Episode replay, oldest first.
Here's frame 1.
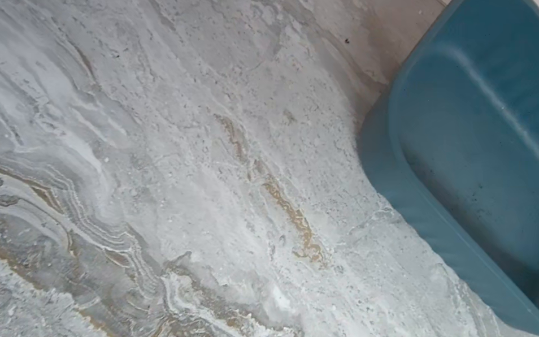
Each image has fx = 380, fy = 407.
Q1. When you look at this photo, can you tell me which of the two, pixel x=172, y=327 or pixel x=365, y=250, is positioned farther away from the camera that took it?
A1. pixel x=365, y=250

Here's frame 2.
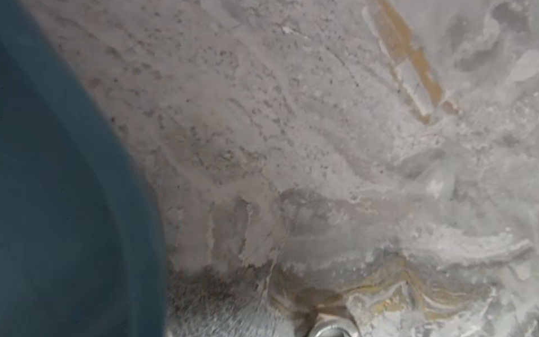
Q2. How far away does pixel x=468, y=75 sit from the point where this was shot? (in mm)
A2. 135

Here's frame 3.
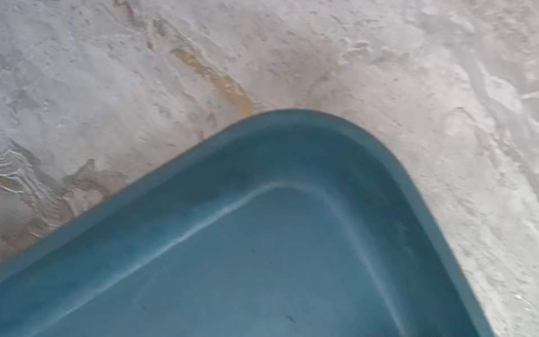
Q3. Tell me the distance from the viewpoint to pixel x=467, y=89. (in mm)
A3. 203

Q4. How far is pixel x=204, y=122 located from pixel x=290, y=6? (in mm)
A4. 72

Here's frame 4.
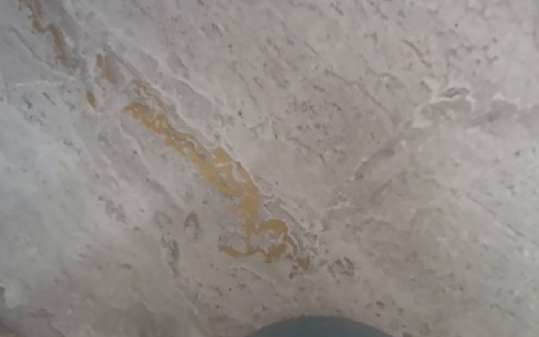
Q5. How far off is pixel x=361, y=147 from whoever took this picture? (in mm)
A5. 113

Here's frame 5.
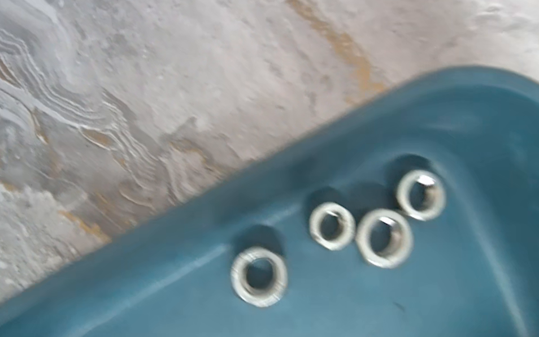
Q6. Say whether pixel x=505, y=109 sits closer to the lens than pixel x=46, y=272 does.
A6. yes

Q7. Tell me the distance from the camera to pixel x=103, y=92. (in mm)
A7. 182

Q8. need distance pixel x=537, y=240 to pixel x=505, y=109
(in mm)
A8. 61

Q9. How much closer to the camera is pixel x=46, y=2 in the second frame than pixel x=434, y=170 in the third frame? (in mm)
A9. 73

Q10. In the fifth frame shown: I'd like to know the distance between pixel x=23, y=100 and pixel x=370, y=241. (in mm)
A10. 165

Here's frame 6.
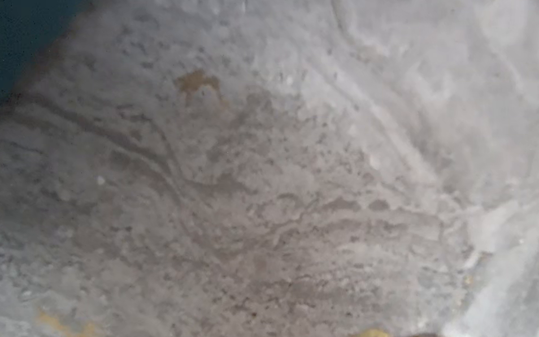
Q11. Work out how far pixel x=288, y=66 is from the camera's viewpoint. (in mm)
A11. 81

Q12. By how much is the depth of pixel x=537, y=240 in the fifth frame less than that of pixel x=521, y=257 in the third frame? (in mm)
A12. 44

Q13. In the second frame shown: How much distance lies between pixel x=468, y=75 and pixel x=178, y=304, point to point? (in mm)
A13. 125

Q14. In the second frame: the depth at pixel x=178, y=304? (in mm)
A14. 126

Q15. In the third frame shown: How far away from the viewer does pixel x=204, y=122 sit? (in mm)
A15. 204

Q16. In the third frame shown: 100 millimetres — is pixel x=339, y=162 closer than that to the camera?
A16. no

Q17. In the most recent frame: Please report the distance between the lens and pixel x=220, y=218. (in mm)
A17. 84

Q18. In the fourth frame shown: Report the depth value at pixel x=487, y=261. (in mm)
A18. 106

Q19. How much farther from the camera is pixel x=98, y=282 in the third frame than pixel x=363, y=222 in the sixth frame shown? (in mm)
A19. 105

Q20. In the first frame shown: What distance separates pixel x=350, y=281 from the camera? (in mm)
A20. 266

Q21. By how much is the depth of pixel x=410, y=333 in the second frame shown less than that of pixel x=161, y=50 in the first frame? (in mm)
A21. 138

